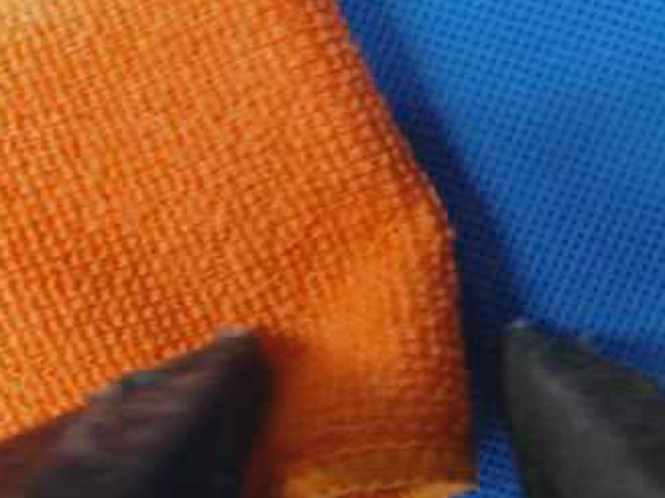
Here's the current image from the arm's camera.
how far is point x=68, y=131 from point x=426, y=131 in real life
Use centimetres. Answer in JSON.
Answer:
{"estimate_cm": 4.4}
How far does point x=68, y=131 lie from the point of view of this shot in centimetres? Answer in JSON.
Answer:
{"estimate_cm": 16.2}
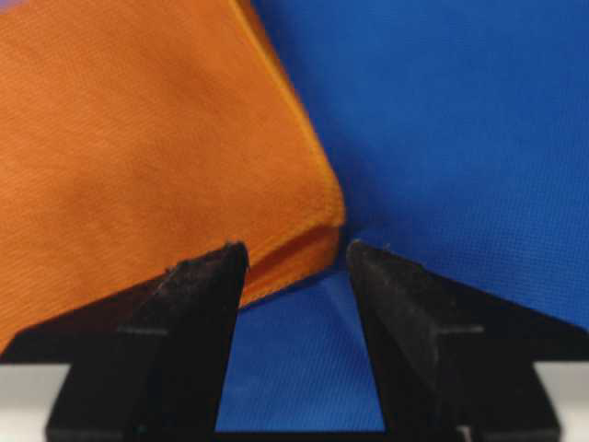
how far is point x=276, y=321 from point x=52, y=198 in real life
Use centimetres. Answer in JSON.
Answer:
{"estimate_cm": 9.2}
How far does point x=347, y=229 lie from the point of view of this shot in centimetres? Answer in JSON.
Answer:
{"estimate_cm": 20.3}
